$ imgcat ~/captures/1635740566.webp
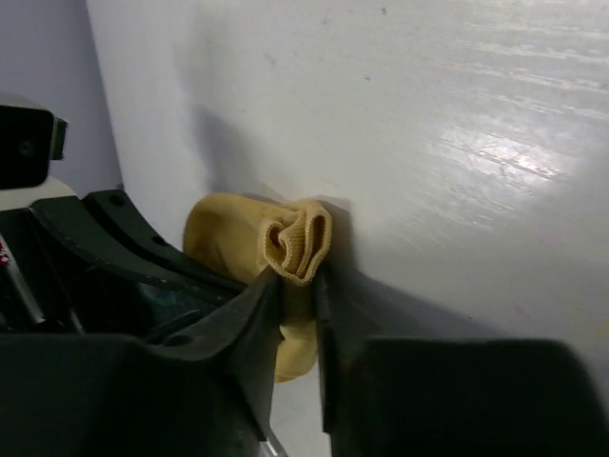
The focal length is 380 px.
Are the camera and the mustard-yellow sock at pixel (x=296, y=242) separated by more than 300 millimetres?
No.
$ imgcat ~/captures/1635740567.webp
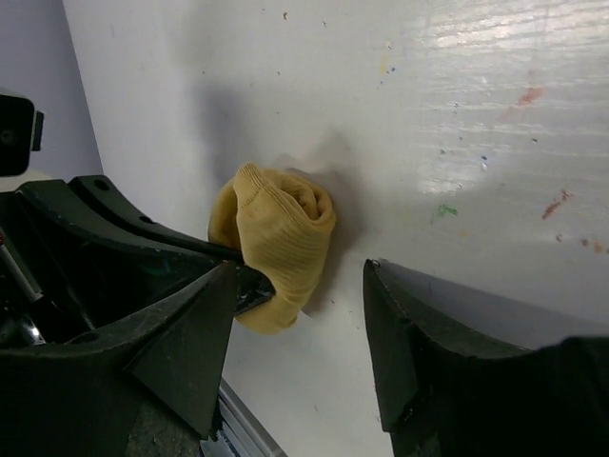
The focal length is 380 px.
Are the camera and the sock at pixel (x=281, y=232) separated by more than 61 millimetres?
Yes.
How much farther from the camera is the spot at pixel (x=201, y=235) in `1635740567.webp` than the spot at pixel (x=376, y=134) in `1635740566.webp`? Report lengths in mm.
188
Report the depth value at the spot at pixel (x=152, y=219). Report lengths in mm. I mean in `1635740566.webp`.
449
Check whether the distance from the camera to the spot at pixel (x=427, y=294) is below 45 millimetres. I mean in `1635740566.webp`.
No.
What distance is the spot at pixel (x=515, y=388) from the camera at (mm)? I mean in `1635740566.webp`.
32
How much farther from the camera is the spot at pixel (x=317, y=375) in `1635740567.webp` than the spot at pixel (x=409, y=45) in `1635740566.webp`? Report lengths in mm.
114
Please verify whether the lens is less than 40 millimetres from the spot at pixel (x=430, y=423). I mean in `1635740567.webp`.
No.
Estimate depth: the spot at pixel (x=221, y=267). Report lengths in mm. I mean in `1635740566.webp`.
199
